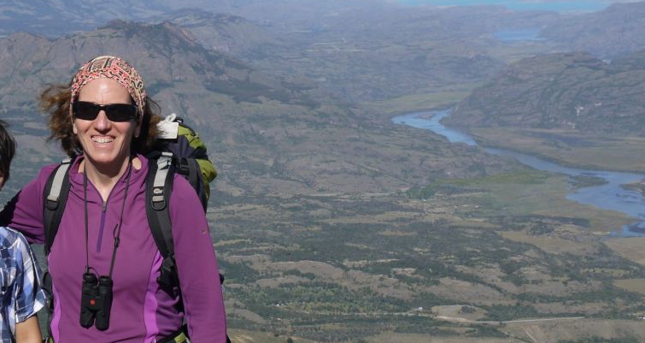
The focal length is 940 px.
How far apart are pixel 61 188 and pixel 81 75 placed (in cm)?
79

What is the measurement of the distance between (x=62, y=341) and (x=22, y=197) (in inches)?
42.8

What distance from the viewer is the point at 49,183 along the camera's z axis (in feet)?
21.1

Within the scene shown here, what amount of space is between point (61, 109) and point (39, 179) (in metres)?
0.52

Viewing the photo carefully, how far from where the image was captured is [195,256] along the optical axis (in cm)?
610

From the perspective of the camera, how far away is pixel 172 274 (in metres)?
6.18

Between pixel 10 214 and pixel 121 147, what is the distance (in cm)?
108

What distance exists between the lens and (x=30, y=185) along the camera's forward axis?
6.73 meters

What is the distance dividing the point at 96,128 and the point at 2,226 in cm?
97

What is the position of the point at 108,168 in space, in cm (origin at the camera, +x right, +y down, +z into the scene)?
(-144, -2, 624)

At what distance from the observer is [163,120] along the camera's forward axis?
6.80m

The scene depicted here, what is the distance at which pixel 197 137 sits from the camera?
6998 mm

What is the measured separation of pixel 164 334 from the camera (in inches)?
246

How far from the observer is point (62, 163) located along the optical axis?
6589mm

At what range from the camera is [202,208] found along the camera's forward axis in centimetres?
640

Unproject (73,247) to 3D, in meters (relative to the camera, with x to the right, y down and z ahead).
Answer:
(-1.66, 0.51, 6.20)

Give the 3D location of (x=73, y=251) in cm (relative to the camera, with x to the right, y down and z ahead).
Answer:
(-165, 53, 619)

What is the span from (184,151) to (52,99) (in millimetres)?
1028
